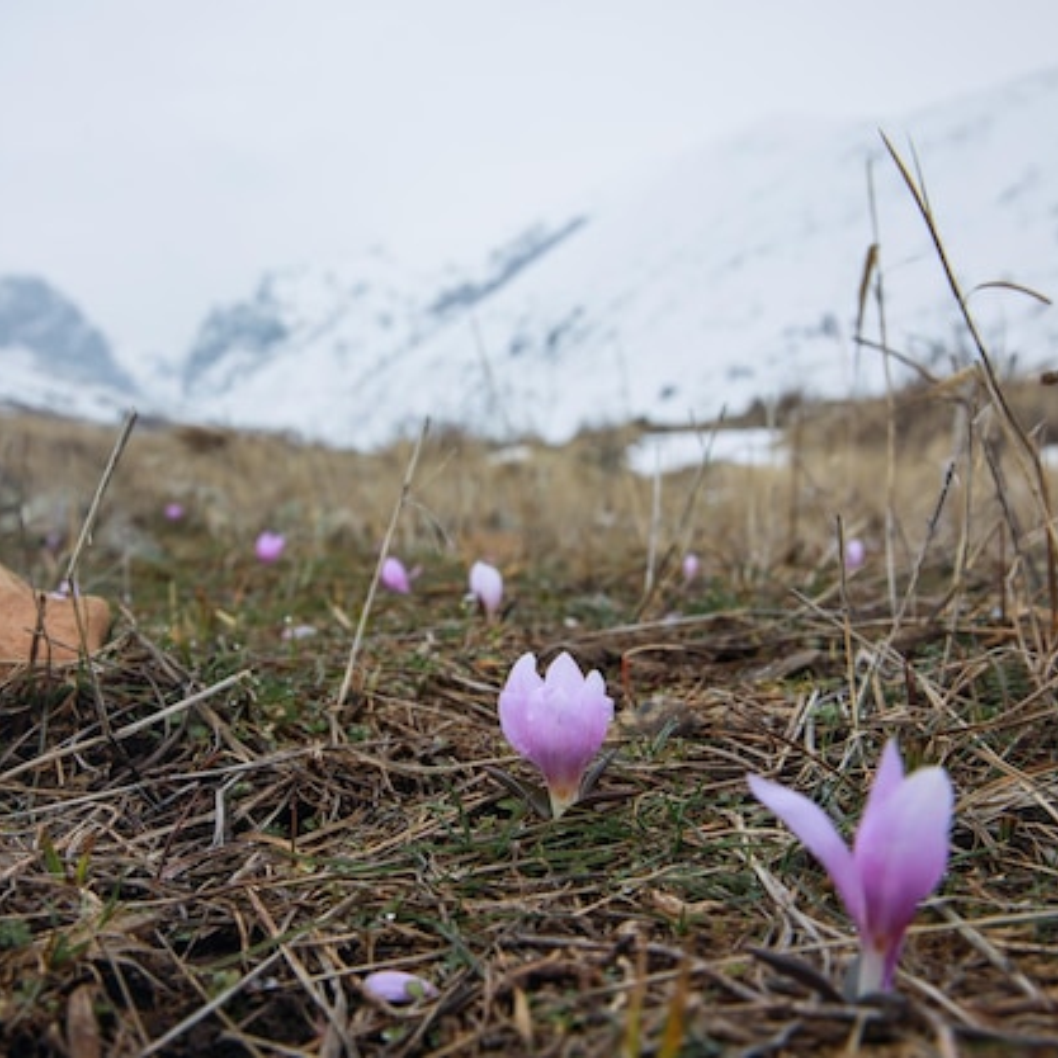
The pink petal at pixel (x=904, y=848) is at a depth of 0.277 m.
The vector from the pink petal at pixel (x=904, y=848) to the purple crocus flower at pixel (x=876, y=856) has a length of 0.006 m.
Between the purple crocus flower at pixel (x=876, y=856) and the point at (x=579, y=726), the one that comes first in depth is the purple crocus flower at pixel (x=876, y=856).
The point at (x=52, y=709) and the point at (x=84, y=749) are 0.038 m apart.
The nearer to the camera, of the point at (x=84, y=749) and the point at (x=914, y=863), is the point at (x=914, y=863).
